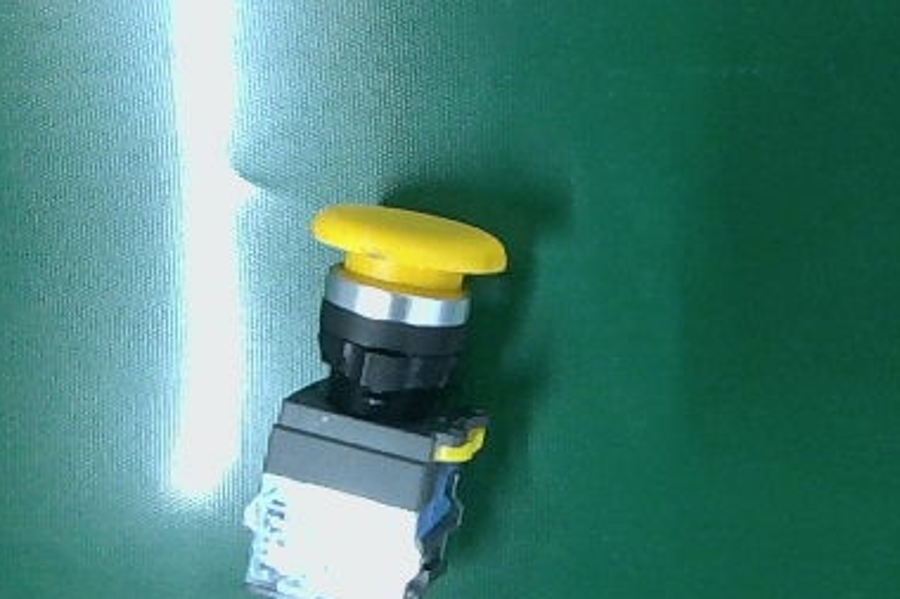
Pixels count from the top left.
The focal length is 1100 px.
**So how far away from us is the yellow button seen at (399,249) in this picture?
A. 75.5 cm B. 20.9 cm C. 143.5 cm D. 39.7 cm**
B

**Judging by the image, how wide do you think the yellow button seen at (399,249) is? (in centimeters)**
1.5 cm

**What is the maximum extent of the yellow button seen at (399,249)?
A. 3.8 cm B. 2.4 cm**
A

